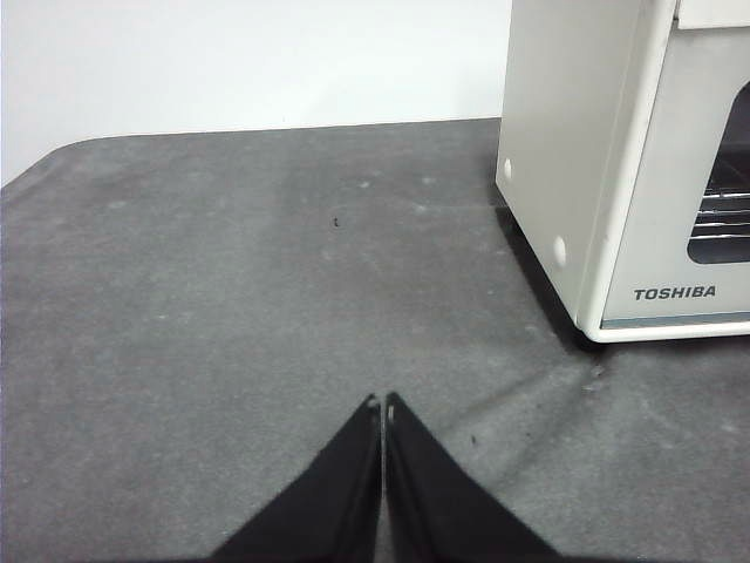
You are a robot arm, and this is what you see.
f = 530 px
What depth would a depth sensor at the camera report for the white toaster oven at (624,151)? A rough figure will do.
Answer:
I'd estimate 23 centimetres.
